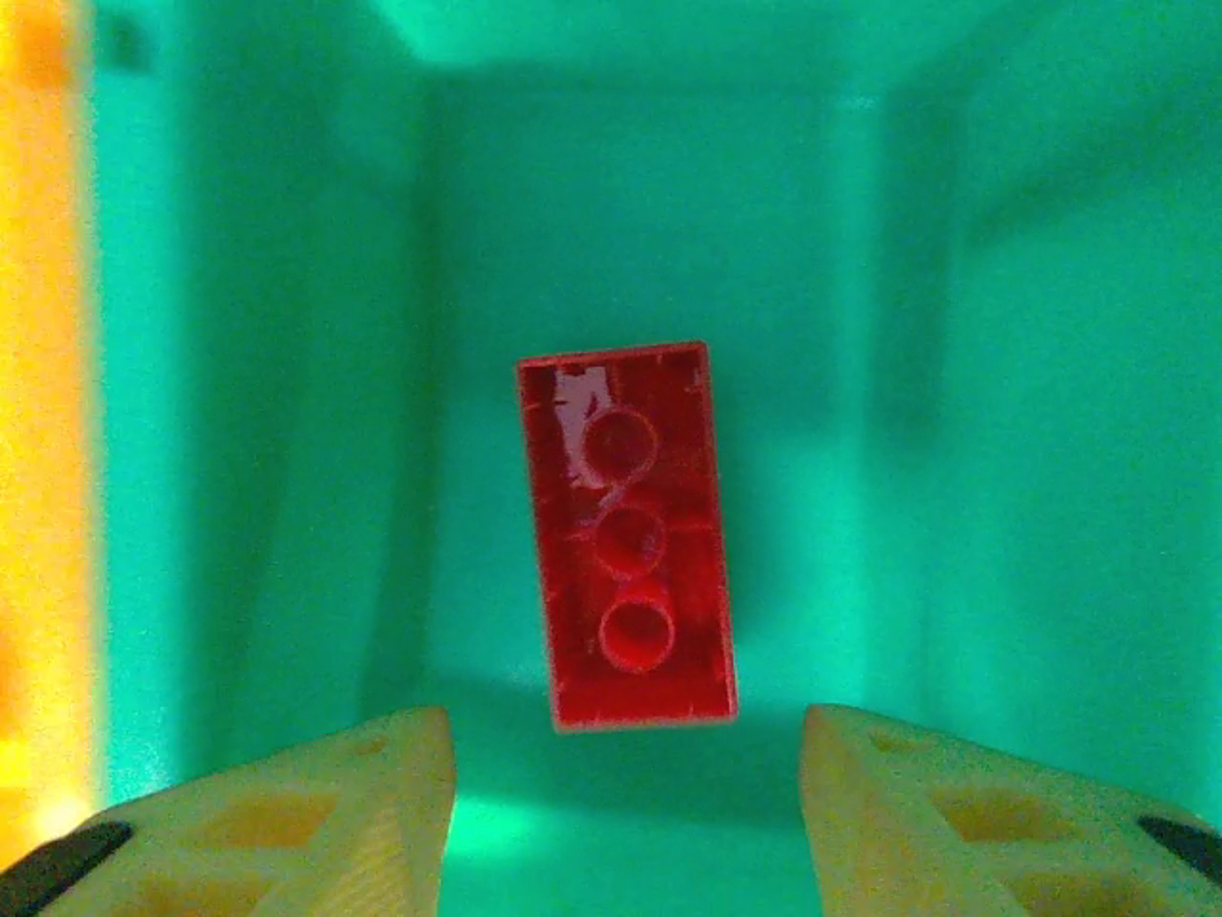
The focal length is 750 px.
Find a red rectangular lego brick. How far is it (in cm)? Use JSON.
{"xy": [627, 539], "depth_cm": 12.7}
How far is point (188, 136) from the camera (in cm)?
7.2
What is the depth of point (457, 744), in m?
0.155
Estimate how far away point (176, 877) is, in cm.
5.8
